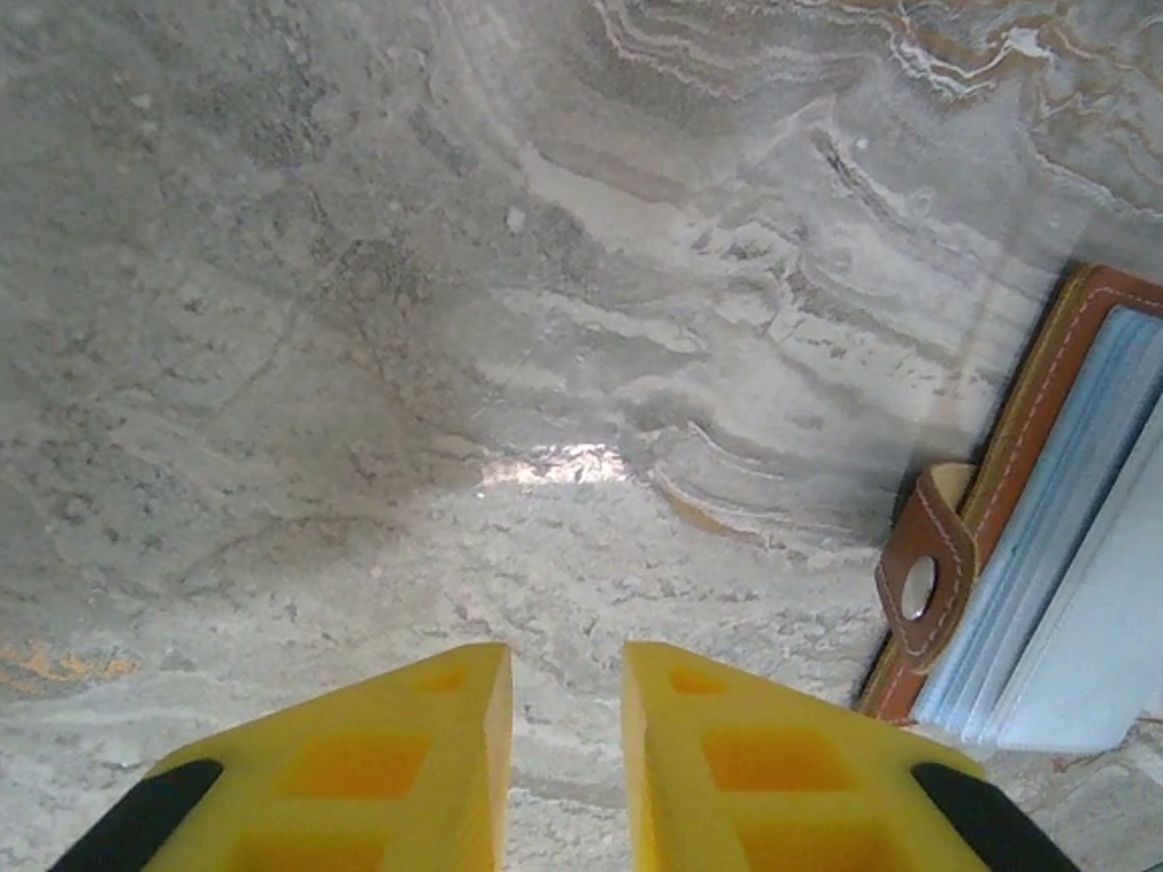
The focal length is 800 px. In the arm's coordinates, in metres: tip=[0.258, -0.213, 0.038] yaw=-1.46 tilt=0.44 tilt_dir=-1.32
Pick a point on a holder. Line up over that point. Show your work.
Holder: pixel (1030, 451)
Where the gripper would land: (489, 568)
Gap right in the image: about 0.105 m
Gap up in the image: about 0.000 m
Image right, in the arm's axes = (cos(yaw), sin(yaw)) = (cos(-1.46), sin(-1.46)) = (0.111, -0.994)
Image up, in the arm's axes = (-sin(yaw), cos(yaw)) = (0.994, 0.111)
Move = gap right * image right + gap up * image up = 0.105 * (0.111, -0.994) + 0.000 * (0.994, 0.111) = (0.012, -0.104) m
New position = tip + move = (0.258, -0.213) + (0.012, -0.104) = (0.270, -0.317) m
Distance to move = sqrt(0.012^2 + (-0.104)^2) = 0.105 m
Lined up before the move (within 0.02 m)? 0.105 >= 0.02, so no
